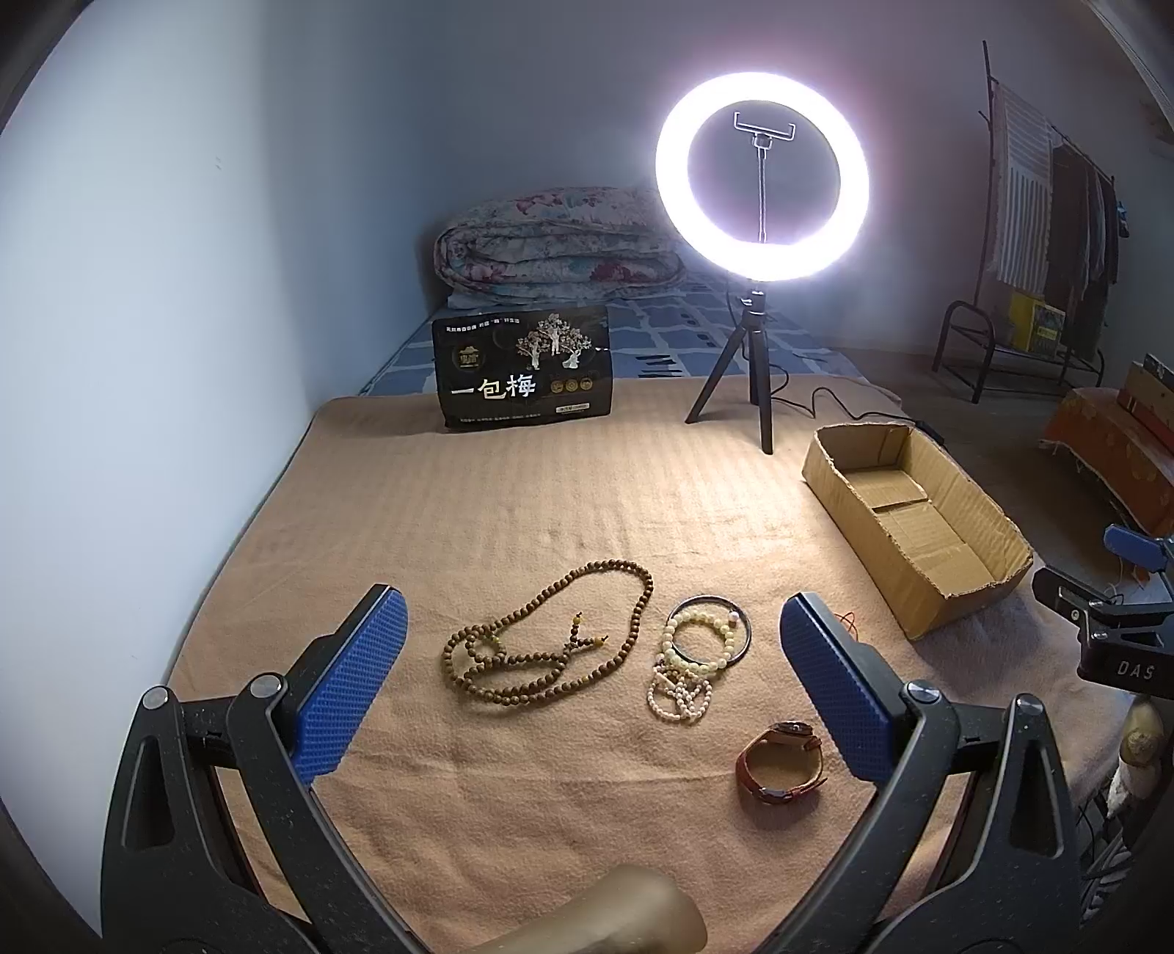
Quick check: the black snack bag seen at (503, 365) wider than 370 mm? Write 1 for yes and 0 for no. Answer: 0
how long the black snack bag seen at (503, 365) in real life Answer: Approx. 235 mm
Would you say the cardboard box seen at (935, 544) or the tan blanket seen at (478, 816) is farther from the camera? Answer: The cardboard box
